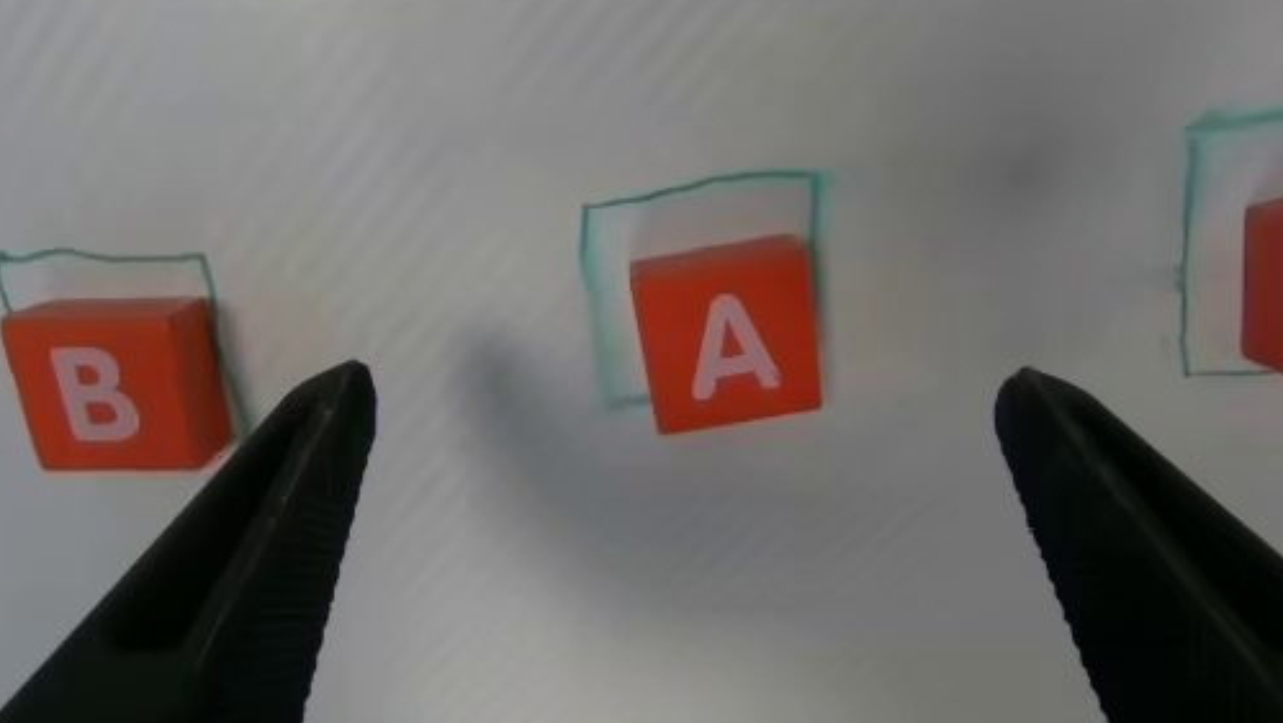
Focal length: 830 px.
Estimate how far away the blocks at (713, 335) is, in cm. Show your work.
Actual size ≈ 2.9 cm
Endpoints: (643, 348), (813, 319)
Apparent size = √((813 - 643)² + (348 - 319)²) = 172 px
Depth = focal length · actual size / apparent size = 830 · 2.9 / 172 = 14.0 cm
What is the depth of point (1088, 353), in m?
0.16
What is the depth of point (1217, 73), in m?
0.14
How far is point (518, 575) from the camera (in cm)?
17.5
